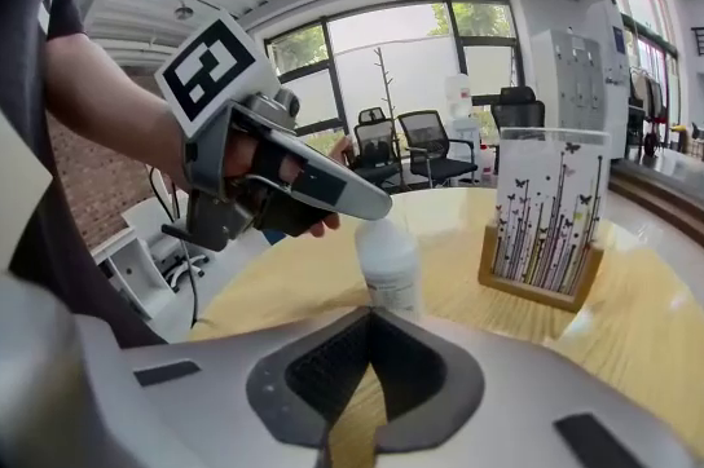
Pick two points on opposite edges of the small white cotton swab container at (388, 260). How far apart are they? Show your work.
Real span ≈ 4.0 cm
Opposite edges: (361, 270), (419, 264)
Span in pixels = √((419 - 361)² + (270 - 264)²) = 58 px
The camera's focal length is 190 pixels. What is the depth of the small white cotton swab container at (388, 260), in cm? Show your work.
Distance from the camera = focal length × real span / span in pixels = 190 × 4.0 / 58 = 13.1 cm
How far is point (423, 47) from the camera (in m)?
2.102
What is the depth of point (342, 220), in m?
0.379
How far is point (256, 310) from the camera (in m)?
0.203
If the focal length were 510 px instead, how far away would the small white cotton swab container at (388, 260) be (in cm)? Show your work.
Distance from the camera = focal length × real span / span in pixels = 510 × 4.0 / 58 = 35.2 cm
